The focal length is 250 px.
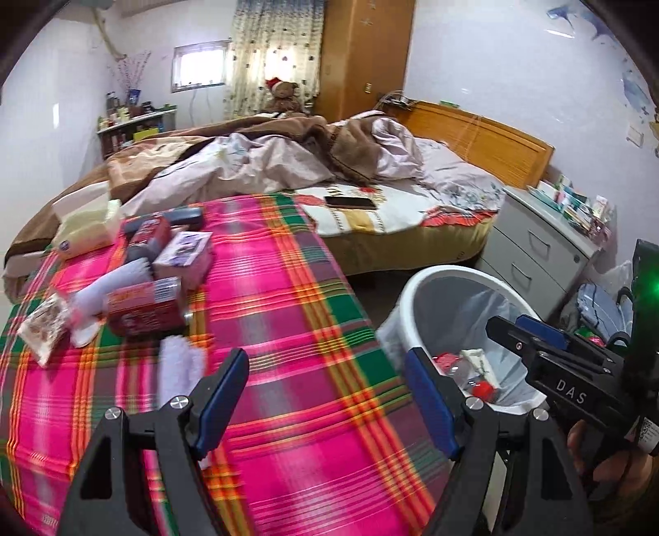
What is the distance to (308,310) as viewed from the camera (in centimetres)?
26.6

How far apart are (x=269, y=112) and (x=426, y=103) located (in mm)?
1473

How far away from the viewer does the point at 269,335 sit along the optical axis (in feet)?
0.777

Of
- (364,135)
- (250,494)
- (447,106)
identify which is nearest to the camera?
(250,494)

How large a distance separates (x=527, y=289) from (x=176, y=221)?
38.79 inches

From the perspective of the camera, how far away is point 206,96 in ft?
5.800

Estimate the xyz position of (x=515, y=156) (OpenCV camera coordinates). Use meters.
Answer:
(0.910, -0.617, 0.845)

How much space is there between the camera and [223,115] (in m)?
1.960

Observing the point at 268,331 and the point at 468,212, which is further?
the point at 468,212

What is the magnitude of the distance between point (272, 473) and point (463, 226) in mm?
885

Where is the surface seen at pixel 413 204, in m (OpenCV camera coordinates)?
(0.303, -0.280, 0.814)

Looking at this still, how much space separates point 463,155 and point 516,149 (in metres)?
0.351

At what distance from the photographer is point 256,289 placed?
0.921ft

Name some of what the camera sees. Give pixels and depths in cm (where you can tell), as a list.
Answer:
- tissue pack [85, 229]
- pink box [185, 252]: 26.1 cm
- red can [144, 307]: 18.7 cm
- unmade bed [288, 165]: 75.6 cm
- phone [350, 202]: 75.3 cm
- crumpled white tissue [179, 367]: 16.8 cm

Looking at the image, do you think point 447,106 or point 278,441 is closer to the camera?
point 278,441

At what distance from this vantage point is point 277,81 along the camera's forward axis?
185.3cm

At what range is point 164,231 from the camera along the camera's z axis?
29.7 cm

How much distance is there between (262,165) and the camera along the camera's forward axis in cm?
70.5
